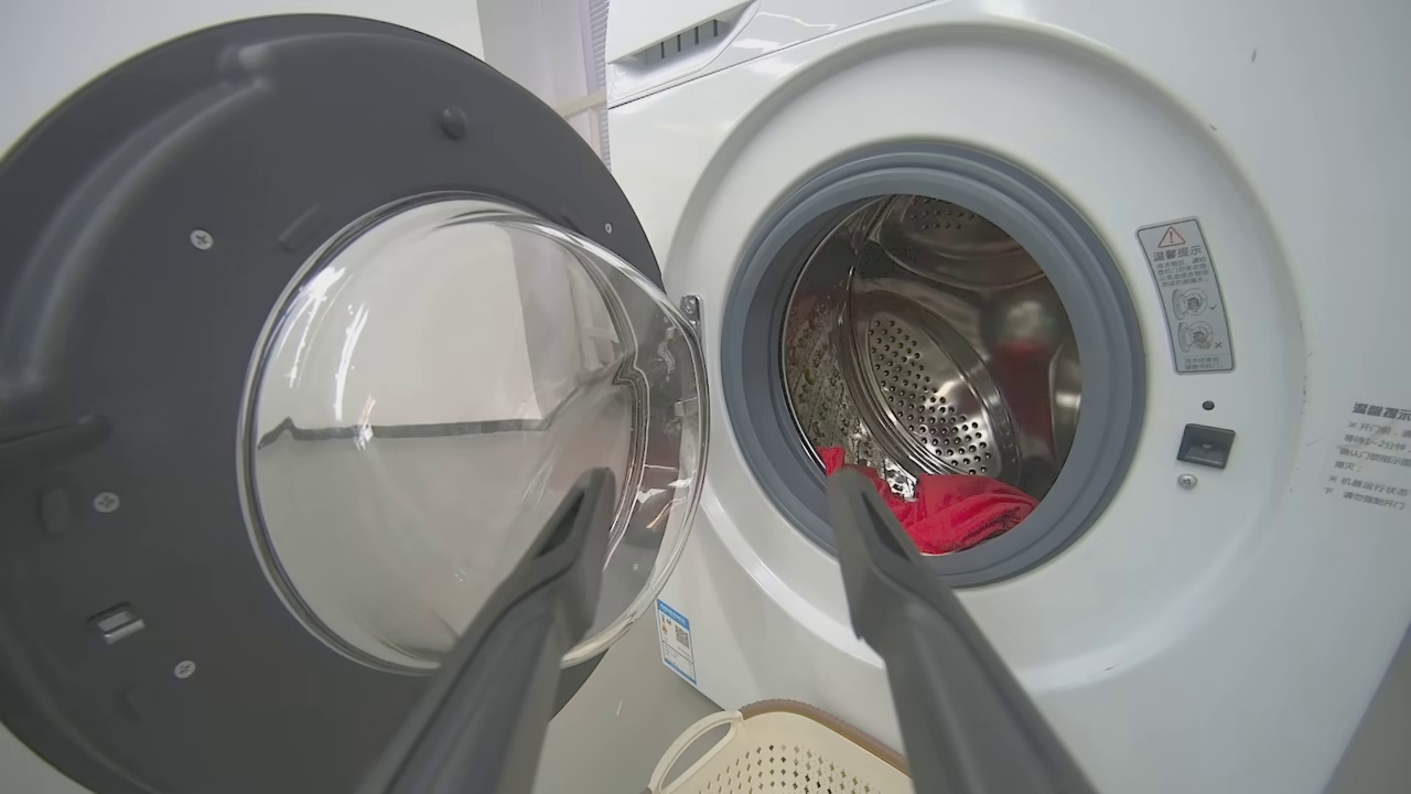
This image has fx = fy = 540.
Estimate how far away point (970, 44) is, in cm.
30.2
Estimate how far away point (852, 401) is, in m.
0.832
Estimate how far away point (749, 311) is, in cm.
48.4
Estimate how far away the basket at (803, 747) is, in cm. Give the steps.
Actual size ≈ 19.2 cm
Endpoints: (670, 747), (884, 747)
Apparent size = 884 − 670 = 214 px
Depth = focal length × actual size / apparent size = 540 × 19.2 / 214 = 48.4 cm
